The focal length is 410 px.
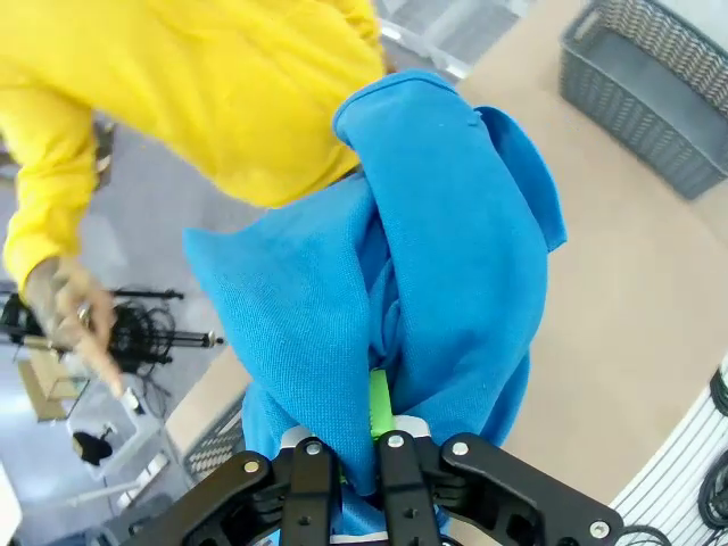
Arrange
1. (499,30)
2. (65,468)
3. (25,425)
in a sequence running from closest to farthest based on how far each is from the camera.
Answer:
1. (499,30)
2. (65,468)
3. (25,425)

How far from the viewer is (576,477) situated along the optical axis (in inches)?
18.63

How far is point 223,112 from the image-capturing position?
1.720ft

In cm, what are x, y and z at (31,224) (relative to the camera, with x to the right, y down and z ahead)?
(-41.5, -6.4, 39.3)

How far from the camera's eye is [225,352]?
64.5 cm

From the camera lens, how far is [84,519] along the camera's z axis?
6.008 ft

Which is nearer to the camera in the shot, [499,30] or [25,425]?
[499,30]

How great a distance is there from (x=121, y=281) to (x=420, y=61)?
179.1 cm

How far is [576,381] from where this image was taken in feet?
1.630

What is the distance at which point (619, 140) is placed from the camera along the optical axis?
0.524 m

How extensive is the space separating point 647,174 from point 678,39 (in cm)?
24.8

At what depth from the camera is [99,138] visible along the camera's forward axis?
81.72 inches

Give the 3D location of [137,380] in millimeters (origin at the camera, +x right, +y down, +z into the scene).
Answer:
(-1098, 510, 1756)

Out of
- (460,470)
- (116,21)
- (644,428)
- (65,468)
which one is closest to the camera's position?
(460,470)

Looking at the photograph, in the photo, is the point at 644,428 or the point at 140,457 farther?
the point at 140,457

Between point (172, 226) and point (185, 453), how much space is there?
5.111 ft

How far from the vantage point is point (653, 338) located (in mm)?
473

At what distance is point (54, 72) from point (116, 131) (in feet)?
7.116

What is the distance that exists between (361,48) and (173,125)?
1.099 ft

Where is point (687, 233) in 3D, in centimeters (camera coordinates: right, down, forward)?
(48.5, -6.3, 47.6)

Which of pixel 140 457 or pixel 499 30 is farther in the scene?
pixel 140 457

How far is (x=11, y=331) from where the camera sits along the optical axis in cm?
152.7

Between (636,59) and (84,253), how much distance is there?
2.559m
